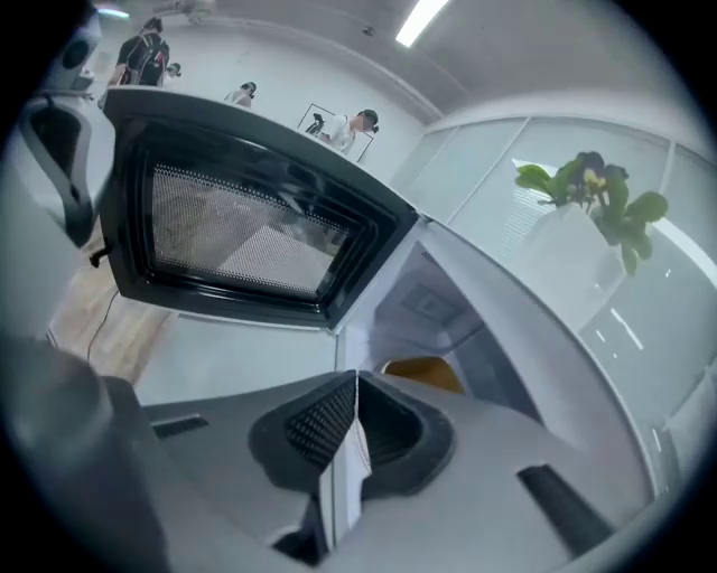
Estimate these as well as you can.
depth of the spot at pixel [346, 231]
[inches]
Its depth is about 7.6 in.
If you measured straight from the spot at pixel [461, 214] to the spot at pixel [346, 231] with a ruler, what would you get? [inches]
The distance is about 51.1 in.
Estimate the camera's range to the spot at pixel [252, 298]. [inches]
Somewhere near 8.1 in.
